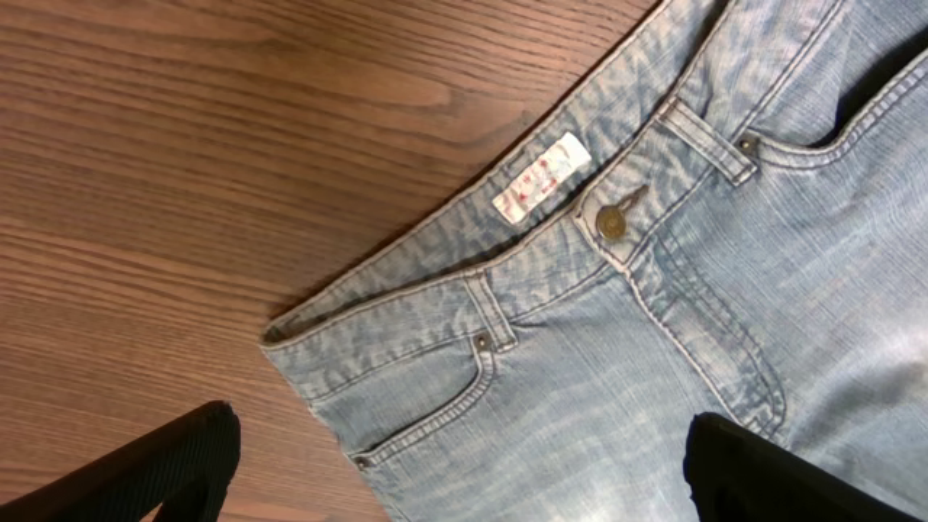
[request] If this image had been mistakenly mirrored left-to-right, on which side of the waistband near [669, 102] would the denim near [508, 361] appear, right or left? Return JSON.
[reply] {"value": "right"}
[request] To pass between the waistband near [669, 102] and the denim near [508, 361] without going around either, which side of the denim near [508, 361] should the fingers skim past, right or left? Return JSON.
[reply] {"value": "right"}
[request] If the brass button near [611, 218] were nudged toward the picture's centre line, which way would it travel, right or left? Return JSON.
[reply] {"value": "left"}
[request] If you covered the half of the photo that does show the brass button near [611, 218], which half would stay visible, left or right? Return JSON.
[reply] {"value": "left"}
